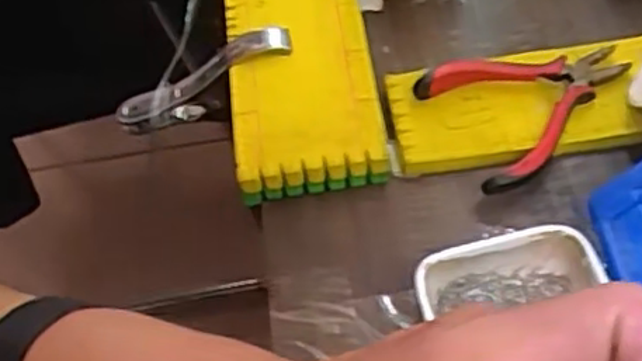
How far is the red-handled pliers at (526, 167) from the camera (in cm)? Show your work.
Edge pixels: (413, 94), (630, 64)
True size across the view ~ 12.0 cm
Size in pixels = sqrt((630 - 413)**2 + (94 - 64)**2) = 219 px
Focal length ~ 830 px
Distance = focal length * true size / size in pixels = 830 * 12.0 / 219 = 45.5 cm
